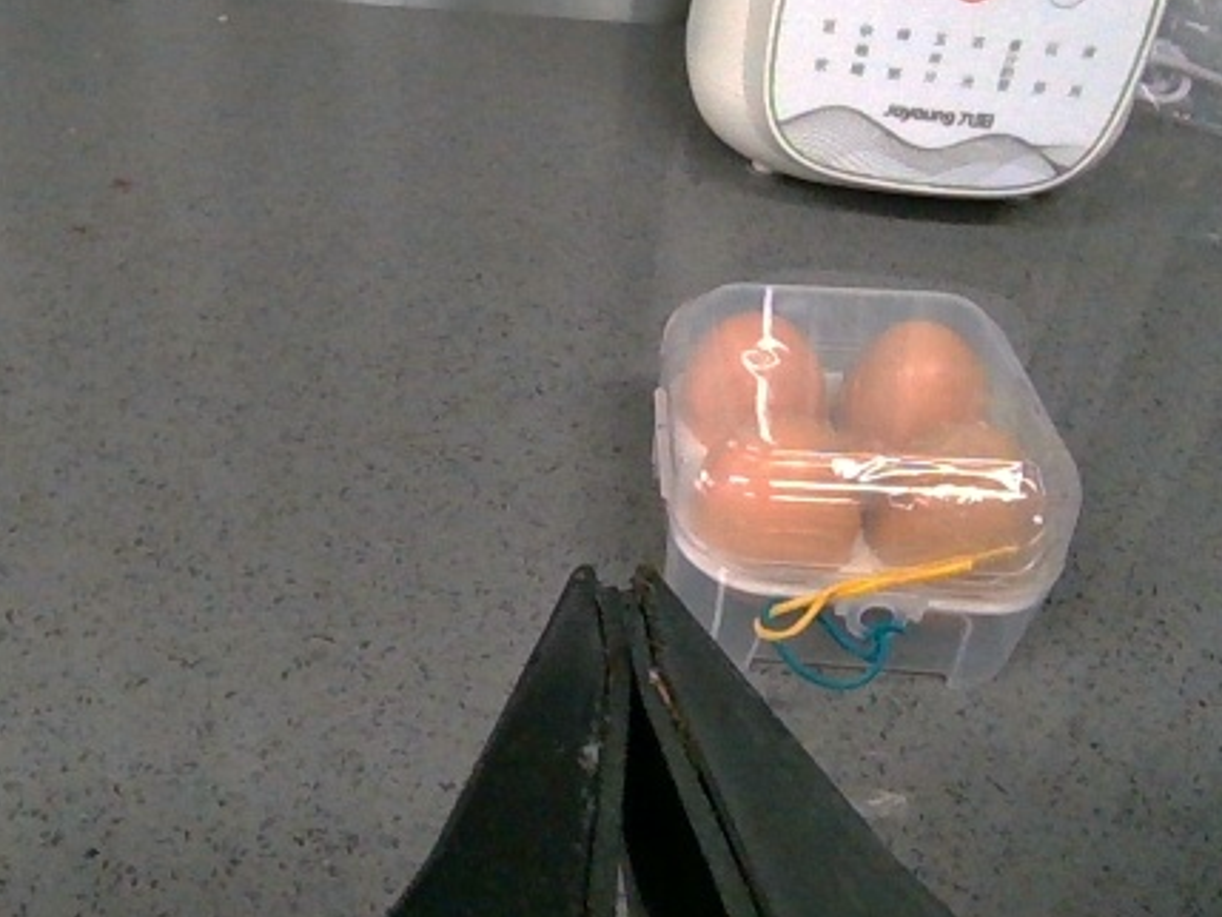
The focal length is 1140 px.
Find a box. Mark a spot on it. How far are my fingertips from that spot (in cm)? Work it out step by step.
Where the fingertips would meet: pixel (593, 611), depth: about 10.2 cm
Box: pixel (858, 451), depth: about 27.6 cm
Forward = object depth - fingertip depth = 27.6 - 10.2 = 17.4 cm
Right of the fingertips: about 8.0 cm
Down from the fingertips: about -0.2 cm
Distance = sqrt(forward^2 + right^2 + down^2) = sqrt(17.4^2 + 8.0^2 + (-0.2)^2) = 19.2 cm
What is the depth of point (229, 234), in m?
0.478
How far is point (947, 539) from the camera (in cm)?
27.2
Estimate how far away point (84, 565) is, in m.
0.314
